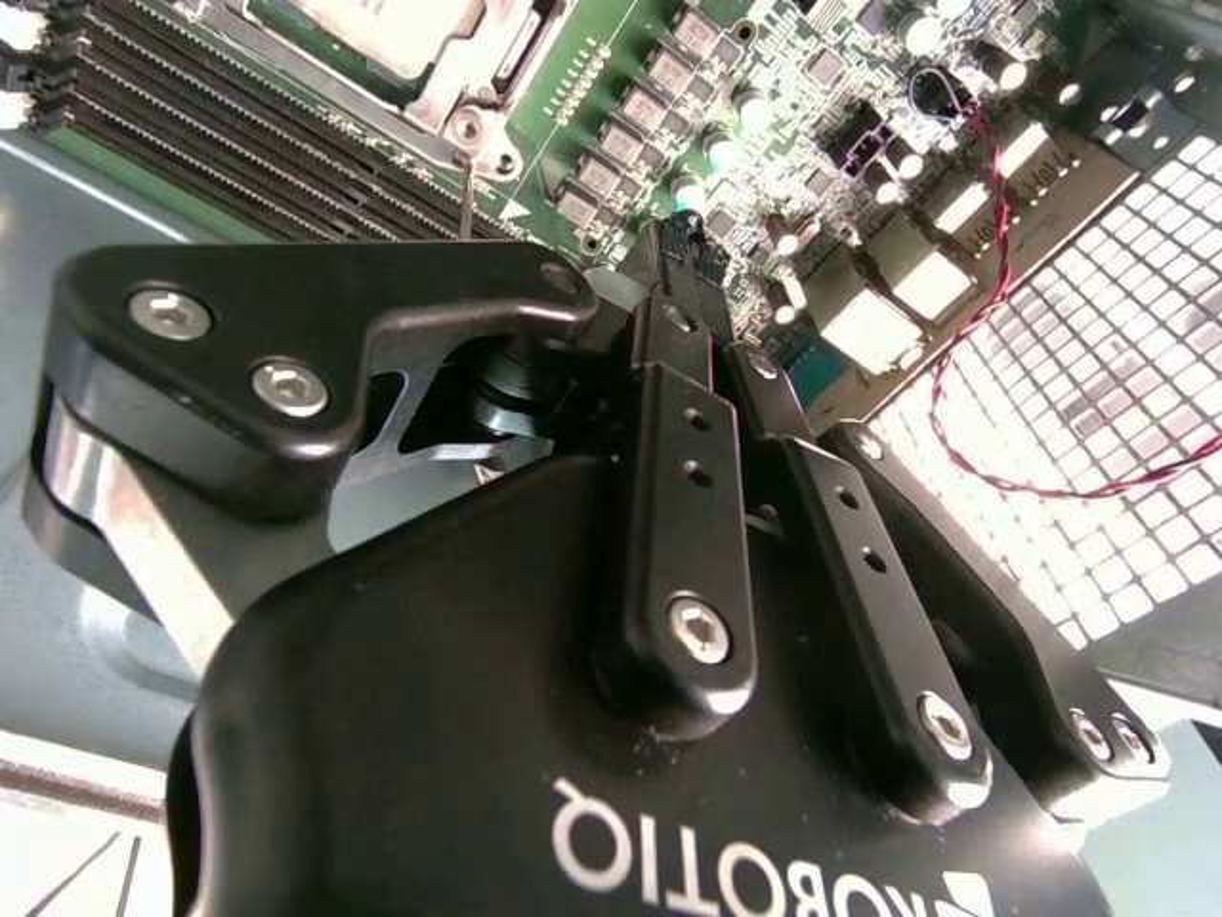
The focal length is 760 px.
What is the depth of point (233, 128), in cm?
19.0
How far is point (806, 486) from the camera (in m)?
0.102
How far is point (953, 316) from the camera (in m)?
0.197
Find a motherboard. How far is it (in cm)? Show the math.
Position in the image: (277, 119)
Endpoints: (134, 186), (1049, 186)
Span in pixels = 1049 - 134 = 915 px
True span ≈ 23.8 cm
Distance = focal length · true span / span in pixels = 760 · 23.8 / 915 = 19.8 cm
